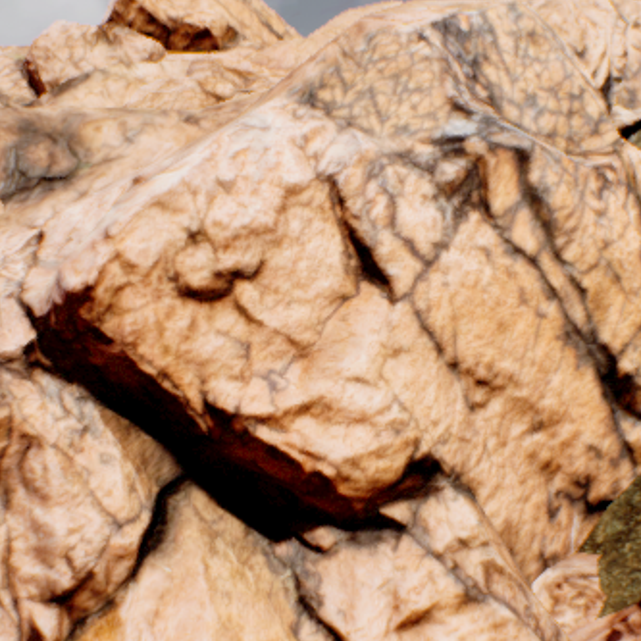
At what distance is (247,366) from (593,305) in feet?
32.8

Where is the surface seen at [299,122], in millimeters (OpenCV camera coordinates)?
(-577, -5110, 16084)

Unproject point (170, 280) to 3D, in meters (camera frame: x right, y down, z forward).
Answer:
(-3.20, -0.85, 12.96)

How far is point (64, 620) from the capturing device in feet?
42.4

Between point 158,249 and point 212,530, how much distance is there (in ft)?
22.8

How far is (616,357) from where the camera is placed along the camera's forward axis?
1815 cm

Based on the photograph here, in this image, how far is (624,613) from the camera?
1548 centimetres

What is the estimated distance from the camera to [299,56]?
33343 mm

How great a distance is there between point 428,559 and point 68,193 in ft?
53.0

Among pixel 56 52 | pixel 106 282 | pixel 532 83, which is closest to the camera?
pixel 106 282

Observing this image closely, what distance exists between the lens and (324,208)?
1446 centimetres

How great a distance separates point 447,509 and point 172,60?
1060 inches

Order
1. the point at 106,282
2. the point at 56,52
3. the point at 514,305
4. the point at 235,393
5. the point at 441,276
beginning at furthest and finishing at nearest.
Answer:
1. the point at 56,52
2. the point at 514,305
3. the point at 441,276
4. the point at 235,393
5. the point at 106,282

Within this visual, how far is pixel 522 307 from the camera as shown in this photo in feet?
52.3

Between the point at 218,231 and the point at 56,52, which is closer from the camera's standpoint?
the point at 218,231

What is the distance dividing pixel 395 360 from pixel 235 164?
5729 mm

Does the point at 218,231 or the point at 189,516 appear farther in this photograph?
the point at 189,516

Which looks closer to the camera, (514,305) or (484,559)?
(484,559)

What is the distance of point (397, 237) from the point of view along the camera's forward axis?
580 inches

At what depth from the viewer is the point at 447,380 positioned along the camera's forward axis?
14.7m

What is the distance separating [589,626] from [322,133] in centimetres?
1418

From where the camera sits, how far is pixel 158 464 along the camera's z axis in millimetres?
14701

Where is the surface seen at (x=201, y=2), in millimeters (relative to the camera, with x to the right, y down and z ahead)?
(-7349, -19338, 37944)
